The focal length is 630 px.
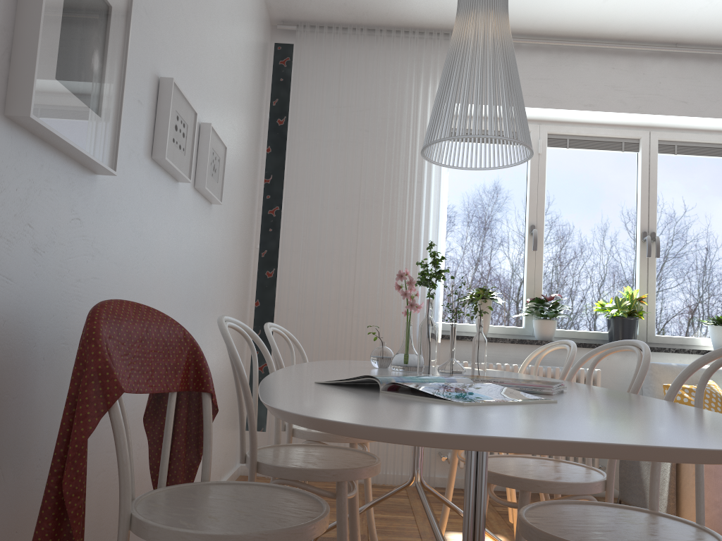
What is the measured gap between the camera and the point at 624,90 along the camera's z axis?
161 inches

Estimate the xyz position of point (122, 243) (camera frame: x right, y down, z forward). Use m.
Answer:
(-0.69, -0.11, 1.81)

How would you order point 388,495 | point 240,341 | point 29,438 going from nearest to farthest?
point 29,438, point 388,495, point 240,341

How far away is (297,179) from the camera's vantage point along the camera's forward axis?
394 centimetres

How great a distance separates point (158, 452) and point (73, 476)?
1.15 feet

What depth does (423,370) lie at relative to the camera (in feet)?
6.20

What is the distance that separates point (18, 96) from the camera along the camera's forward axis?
120 cm

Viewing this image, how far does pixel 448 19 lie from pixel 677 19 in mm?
1371

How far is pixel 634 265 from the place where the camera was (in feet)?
13.9

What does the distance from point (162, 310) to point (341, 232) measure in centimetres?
187

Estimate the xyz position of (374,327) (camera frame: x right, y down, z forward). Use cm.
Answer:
(8, 29, 389)

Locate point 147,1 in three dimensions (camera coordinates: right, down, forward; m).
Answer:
(-0.65, -0.85, 1.90)

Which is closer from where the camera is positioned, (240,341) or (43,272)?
(43,272)

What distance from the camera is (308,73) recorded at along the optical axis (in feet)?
13.2

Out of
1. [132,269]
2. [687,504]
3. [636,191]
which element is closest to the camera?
[132,269]

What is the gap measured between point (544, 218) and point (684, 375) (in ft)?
9.40

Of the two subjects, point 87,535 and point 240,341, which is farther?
point 240,341

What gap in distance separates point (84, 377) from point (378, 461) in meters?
0.94

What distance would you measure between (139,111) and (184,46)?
0.53m

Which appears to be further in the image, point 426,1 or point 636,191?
point 636,191

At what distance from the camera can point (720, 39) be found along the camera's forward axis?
3971 mm

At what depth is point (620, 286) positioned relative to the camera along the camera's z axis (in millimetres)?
4231

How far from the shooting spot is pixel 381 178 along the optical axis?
3957mm
